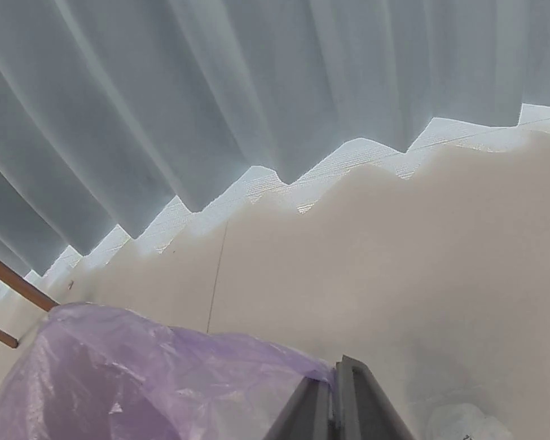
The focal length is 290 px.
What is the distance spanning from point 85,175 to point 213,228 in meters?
0.281

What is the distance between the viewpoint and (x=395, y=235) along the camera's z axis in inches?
15.03

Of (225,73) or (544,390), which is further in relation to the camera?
(225,73)

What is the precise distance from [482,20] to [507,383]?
1.648 ft

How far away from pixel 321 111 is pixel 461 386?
1.529 feet

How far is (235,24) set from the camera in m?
0.374

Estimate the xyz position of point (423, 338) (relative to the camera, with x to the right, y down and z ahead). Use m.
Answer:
(0.159, 0.133, 0.281)

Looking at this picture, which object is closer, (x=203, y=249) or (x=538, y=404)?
(x=538, y=404)

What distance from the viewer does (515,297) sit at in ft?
0.838

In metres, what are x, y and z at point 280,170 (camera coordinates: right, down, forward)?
(0.009, -0.091, 0.543)

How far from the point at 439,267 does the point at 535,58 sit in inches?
17.07

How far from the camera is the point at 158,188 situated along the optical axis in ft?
2.093

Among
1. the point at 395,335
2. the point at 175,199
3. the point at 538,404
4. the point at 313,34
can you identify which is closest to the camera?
the point at 538,404

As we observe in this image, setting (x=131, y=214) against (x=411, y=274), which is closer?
(x=411, y=274)

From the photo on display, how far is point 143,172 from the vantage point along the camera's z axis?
0.609 meters

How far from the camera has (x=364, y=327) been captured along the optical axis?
0.323 metres

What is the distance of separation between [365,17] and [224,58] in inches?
8.70

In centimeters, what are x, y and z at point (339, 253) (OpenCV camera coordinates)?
(9.1, 4.7, 40.8)

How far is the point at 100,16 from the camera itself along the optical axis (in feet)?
1.204

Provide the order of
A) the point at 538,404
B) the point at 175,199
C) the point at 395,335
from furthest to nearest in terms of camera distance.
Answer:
the point at 175,199
the point at 395,335
the point at 538,404

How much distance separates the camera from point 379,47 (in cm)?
39.0

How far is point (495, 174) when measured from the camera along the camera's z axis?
0.377 metres

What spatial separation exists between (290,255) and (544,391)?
370mm
